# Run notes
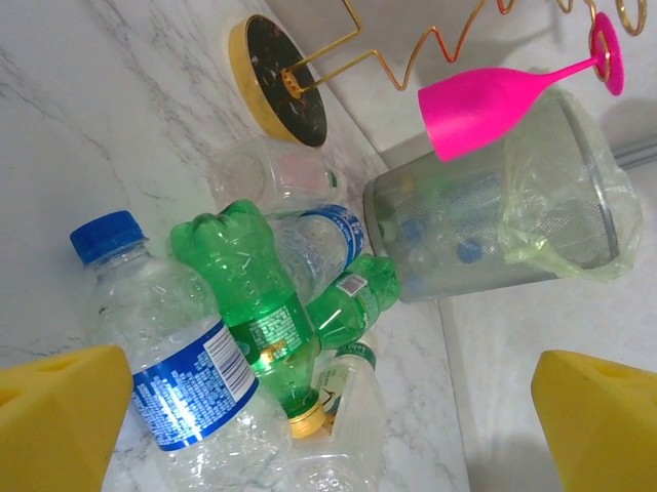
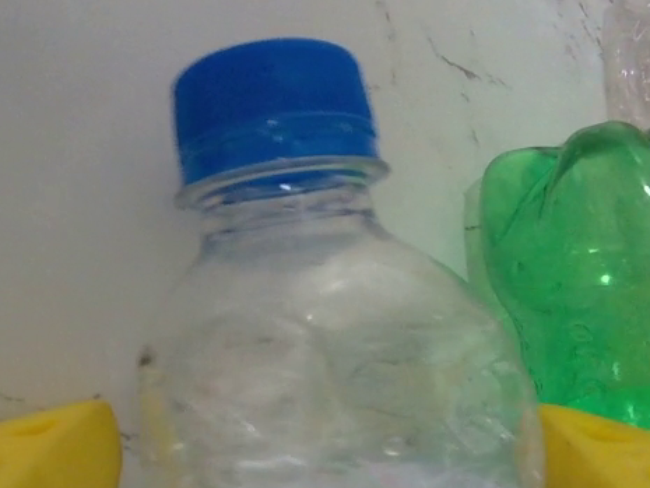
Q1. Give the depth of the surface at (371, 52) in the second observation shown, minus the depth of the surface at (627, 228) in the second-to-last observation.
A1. -29.7cm

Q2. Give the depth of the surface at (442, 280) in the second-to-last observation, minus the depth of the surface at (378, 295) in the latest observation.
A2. 49.4cm

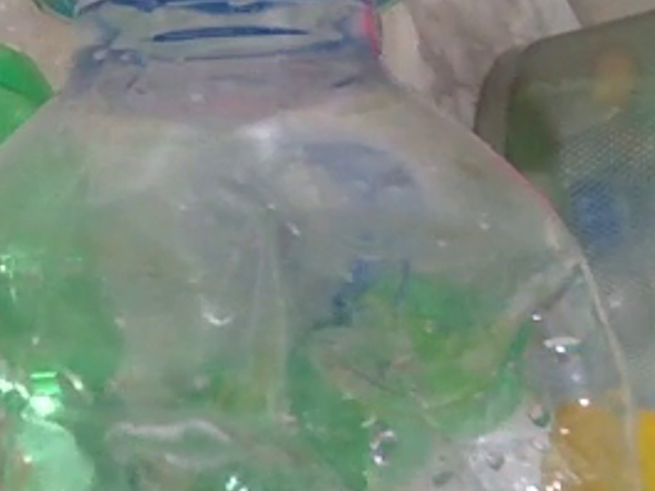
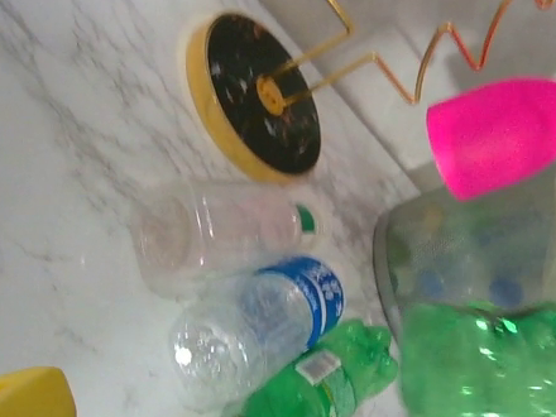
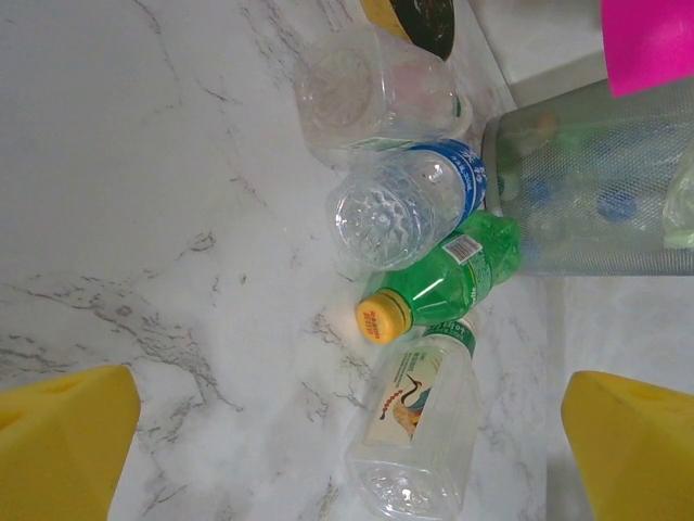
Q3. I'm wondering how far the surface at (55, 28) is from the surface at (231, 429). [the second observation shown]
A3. 7.4cm

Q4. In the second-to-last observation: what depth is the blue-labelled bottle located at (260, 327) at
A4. 28.4cm

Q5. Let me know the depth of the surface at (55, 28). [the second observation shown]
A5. 9.2cm

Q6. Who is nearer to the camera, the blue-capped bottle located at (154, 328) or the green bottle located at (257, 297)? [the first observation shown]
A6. the blue-capped bottle

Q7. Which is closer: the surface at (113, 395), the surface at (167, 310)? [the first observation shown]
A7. the surface at (113, 395)

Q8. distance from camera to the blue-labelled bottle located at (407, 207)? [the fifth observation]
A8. 22.9cm

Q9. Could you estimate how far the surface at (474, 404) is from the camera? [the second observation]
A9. 6.7cm

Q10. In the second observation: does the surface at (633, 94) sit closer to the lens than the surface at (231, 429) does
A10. no

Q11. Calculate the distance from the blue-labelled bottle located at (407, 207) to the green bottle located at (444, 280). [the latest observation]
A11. 7.0cm

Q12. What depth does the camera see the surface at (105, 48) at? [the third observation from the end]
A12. 7.9cm

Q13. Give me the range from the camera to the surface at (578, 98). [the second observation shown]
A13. 15.8cm

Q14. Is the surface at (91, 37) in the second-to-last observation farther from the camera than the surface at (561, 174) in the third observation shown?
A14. no

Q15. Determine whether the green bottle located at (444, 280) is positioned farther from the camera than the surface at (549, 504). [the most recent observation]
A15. no

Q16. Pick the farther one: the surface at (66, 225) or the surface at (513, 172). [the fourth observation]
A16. the surface at (513, 172)

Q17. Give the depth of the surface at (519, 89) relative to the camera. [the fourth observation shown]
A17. 34.3cm

